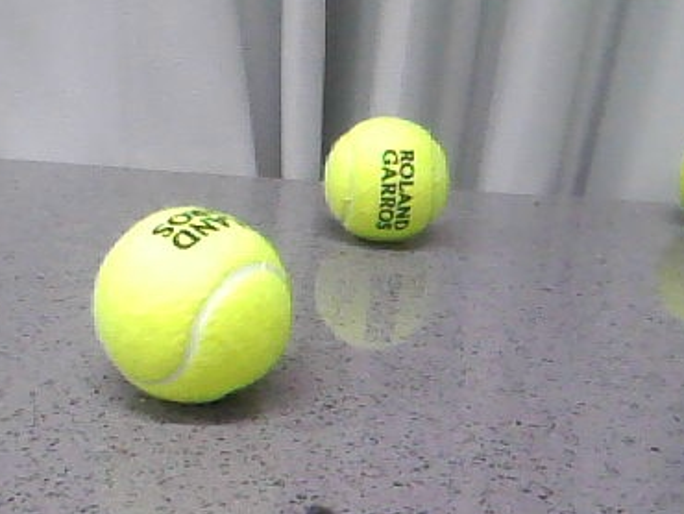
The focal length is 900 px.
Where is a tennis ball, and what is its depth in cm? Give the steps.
Location: (191, 285)
Edges: (93, 305), (291, 305)
Apparent span = 291 - 93 = 198 px
True span ~ 6.6 cm
Depth = focal length * true span / apparent span = 900 * 6.6 / 198 = 30.0 cm
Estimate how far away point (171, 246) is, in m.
0.291
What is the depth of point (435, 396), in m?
0.343
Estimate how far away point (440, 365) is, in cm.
36.9
